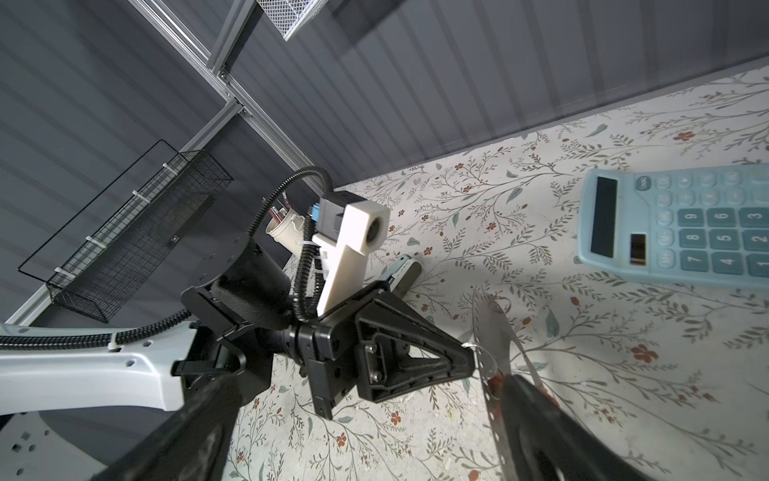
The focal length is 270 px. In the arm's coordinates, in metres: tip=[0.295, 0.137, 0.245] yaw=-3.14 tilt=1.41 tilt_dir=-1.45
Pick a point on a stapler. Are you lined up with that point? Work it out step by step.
Stapler: at (403, 273)
Going straight down, the gripper lands: below the picture
Offset right in the picture: about -0.081 m
Offset up in the picture: about 0.258 m
Picture right, in the arm's axes = (cos(yaw), sin(yaw)) = (cos(-3.14), sin(-3.14)) = (-1.000, -0.002)
Picture up, in the arm's axes = (-sin(yaw), cos(yaw)) = (0.002, -1.000)
Move = offset right * picture right + offset up * picture up = -0.081 * (-1.000, -0.002) + 0.258 * (0.002, -1.000) = (0.082, -0.258) m
Goal = tip + move = (0.295, 0.137) + (0.082, -0.258) = (0.377, -0.121) m
Distance to move = sqrt(0.082^2 + (-0.258)^2) = 0.271 m
Lined up (within 0.02 m)? 0.271 >= 0.02, so no
